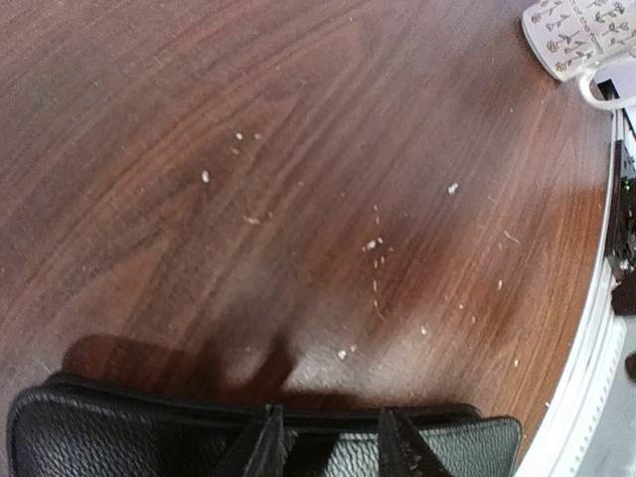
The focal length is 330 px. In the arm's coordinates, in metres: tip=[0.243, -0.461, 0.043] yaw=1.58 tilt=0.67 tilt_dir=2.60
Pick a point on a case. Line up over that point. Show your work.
Case: pixel (119, 437)
Where the gripper would land: (295, 390)
Error right in the picture ≈ -0.066 m
Error up in the picture ≈ -0.008 m
Picture right, in the arm's axes = (cos(yaw), sin(yaw)) = (cos(1.58), sin(1.58)) = (-0.009, 1.000)
Picture up, in the arm's axes = (-sin(yaw), cos(yaw)) = (-1.000, -0.009)
Move = error right · picture right + error up · picture up = -0.066 · (-0.009, 1.000) + (-0.008) · (-1.000, -0.009) = (0.009, -0.066) m
Target = tip + move = (0.243, -0.461) + (0.009, -0.066) = (0.252, -0.527) m
Distance to move = √(0.009² + (-0.066)²) = 0.067 m
Lined up to begin with (within 0.02 m)? 0.067 ≥ 0.02, so no
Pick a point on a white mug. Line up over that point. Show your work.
White mug: pixel (582, 40)
Where the gripper would land: (295, 390)
Error right in the picture ≈ 0.235 m
Error up in the picture ≈ 0.253 m
Picture right, in the arm's axes = (cos(yaw), sin(yaw)) = (cos(1.58), sin(1.58)) = (-0.009, 1.000)
Picture up, in the arm's axes = (-sin(yaw), cos(yaw)) = (-1.000, -0.009)
Move = error right · picture right + error up · picture up = 0.235 · (-0.009, 1.000) + 0.253 · (-1.000, -0.009) = (-0.255, 0.233) m
Target = tip + move = (0.243, -0.461) + (-0.255, 0.233) = (-0.012, -0.228) m
Distance to move = √((-0.255)² + 0.233²) = 0.345 m
Lined up to begin with (within 0.02 m)? 0.345 ≥ 0.02, so no
